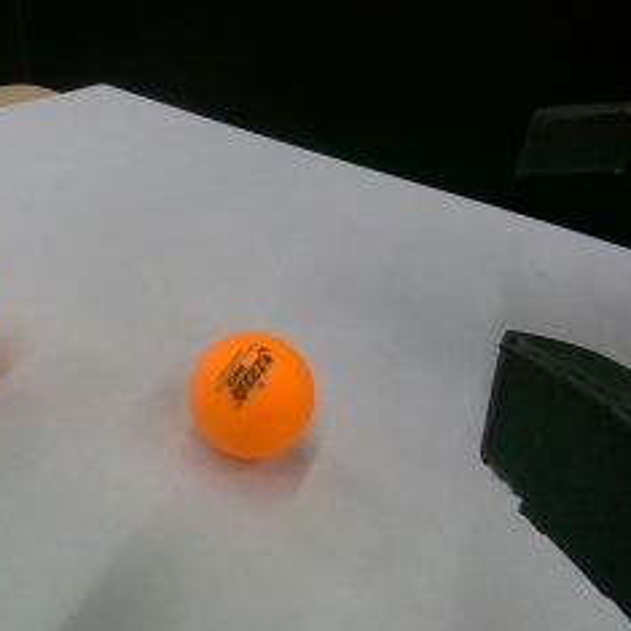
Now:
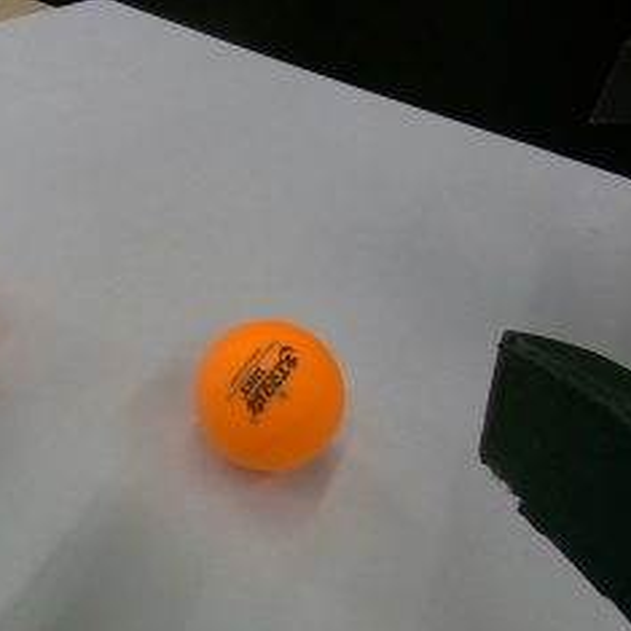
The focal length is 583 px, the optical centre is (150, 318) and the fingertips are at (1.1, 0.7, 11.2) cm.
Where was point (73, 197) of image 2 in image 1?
[84, 244]
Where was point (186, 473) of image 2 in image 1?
[182, 467]
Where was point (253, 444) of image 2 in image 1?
[238, 429]
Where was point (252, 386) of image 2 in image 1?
[236, 379]
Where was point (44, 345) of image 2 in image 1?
[59, 363]
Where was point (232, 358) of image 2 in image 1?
[219, 359]
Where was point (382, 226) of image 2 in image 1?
[356, 268]
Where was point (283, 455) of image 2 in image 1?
[264, 439]
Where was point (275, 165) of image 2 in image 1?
[261, 219]
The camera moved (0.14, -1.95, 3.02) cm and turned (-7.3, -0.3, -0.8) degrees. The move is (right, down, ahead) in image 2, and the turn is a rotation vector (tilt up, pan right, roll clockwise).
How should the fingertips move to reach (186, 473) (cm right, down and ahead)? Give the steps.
Same point in image 1: (182, 467)
Lens distortion: small
With the camera's turn undone = (182, 467) rotated by (7.3, 0.3, 0.8) degrees = (183, 390)
Parallax in y = 390 - 473 = -83 px
Pixels from centre = 390 - 318 = 72 px
Depth = (focal length * move down - pixels from centre * move ahead) / parallax = (583 * (-1.95) - 72 * 3.02) / (-83) = (-1136.85 - 217.44) / (-83) = -1354.29 / (-83) = 16.3 cm
Right of the camera = (x - centre x) * depth / focal length = (186 - 150) * 16.3 / 583 = 1.0 cm
Down from the camera = (y - centre y) * depth / focal length = (473 - 318) * 16.3 / 583 = 4.3 cm
From the fingertips = (right, down, depth) - fingertips = (1.0, 4.3, 16.3) - (1.1, 0.7, 11.2) = (-0.1, 3.6, 5.1) cm
Between the fingers? no
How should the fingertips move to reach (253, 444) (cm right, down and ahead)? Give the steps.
Same point in image 1: (238, 429)
Lens distortion: small
With the camera's turn undone = (238, 429) rotated by (7.3, 0.3, 0.8) degrees = (239, 355)
Parallax in y = 355 - 444 = -89 px
Pixels from centre = 355 - 318 = 37 px
Depth = (focal length * move down - pixels from centre * move ahead) / parallax = (583 * (-1.95) - 37 * 3.02) / (-89) = (-1136.85 - 111.74) / (-89) = -1248.59 / (-89) = 14.0 cm
Right of the camera = (x - centre x) * depth / focal length = (253 - 150) * 14.0 / 583 = 2.5 cm
Down from the camera = (y - centre y) * depth / focal length = (444 - 318) * 14.0 / 583 = 3.0 cm
From the fingertips = (right, down, depth) - fingertips = (2.5, 3.0, 14.0) - (1.1, 0.7, 11.2) = (1.4, 2.3, 2.8) cm
Between the fingers? no
